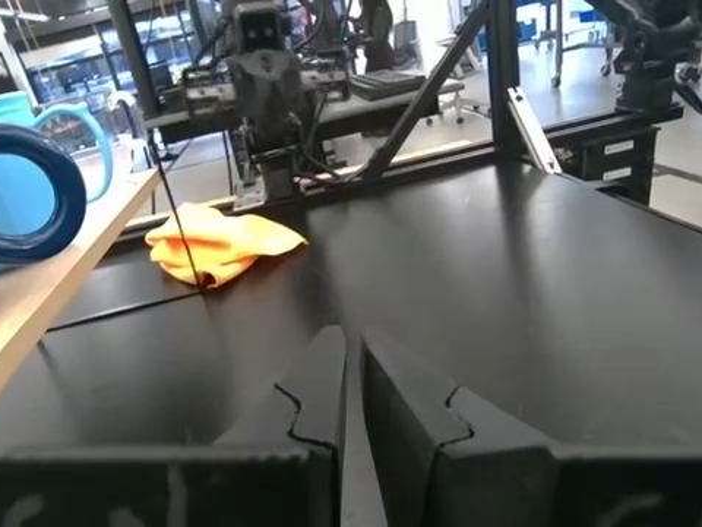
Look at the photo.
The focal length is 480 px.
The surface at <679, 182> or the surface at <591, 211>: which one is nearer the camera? the surface at <591, 211>
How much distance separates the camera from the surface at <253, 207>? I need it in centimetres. 73.4 cm
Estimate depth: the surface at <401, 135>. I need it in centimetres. 76.3 cm
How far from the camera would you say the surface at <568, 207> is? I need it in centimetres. 55.3 cm
